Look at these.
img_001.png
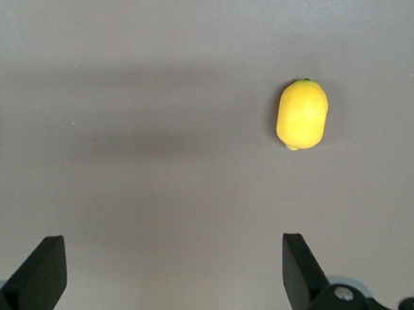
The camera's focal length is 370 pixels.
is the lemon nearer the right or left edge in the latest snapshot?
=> Right
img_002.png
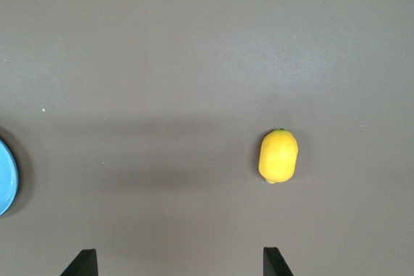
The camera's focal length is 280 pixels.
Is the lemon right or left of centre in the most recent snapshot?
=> Right
